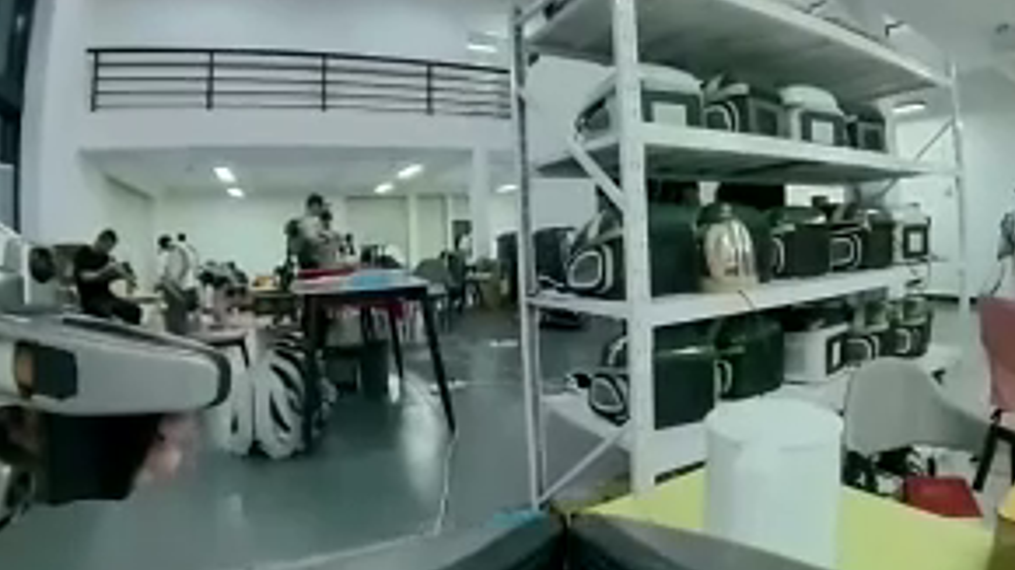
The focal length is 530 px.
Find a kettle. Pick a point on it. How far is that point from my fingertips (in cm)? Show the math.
Where the fingertips would meet: pixel (533, 503), depth: about 10.7 cm
Kettle: pixel (729, 243), depth: about 137.0 cm
Ahead = object depth - fingertip depth = 137.0 - 10.7 = 126.3 cm
Right of the fingertips: about 44.1 cm
Down from the fingertips: about -8.6 cm
Straight-line distance = sqrt(ahead^2 + right^2 + down^2) = sqrt(126.3^2 + 44.1^2 + (-8.6)^2) = 134.1 cm
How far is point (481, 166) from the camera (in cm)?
733.0
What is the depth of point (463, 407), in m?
3.010
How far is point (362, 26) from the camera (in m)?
6.684
